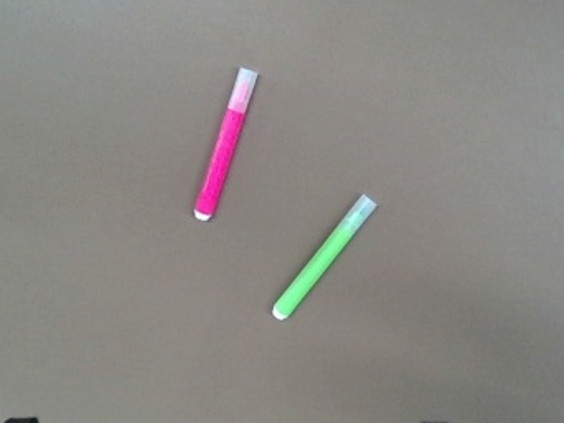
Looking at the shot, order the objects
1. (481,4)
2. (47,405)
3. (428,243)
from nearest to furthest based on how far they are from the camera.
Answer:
1. (481,4)
2. (428,243)
3. (47,405)

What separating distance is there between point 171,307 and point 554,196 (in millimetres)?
348

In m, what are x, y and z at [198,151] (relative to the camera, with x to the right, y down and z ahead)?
(-0.072, -0.051, 0.549)

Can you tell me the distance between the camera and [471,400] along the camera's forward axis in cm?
58.4

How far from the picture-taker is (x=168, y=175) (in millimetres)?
554

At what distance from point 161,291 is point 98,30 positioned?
0.756 ft

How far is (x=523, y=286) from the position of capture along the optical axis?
563mm

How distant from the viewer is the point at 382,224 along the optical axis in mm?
556

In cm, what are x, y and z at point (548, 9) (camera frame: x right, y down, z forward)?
(21.6, -16.5, 51.9)

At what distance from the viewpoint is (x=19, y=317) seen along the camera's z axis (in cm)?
58.3

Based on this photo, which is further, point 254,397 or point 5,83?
point 254,397

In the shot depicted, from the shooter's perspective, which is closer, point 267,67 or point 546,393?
point 267,67

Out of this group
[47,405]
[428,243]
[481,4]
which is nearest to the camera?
[481,4]

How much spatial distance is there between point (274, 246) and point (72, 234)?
0.179 metres

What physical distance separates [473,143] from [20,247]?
1.331 ft

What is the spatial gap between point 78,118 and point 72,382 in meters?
0.243

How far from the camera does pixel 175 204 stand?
559 millimetres

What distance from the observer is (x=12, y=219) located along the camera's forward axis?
0.566 metres

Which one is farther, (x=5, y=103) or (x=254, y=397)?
(x=254, y=397)

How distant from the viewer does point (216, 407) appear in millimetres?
594

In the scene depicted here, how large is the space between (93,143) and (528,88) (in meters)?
0.370

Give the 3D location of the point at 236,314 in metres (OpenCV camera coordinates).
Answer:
(-0.041, 0.092, 0.576)

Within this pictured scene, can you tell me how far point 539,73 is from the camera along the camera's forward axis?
529 millimetres
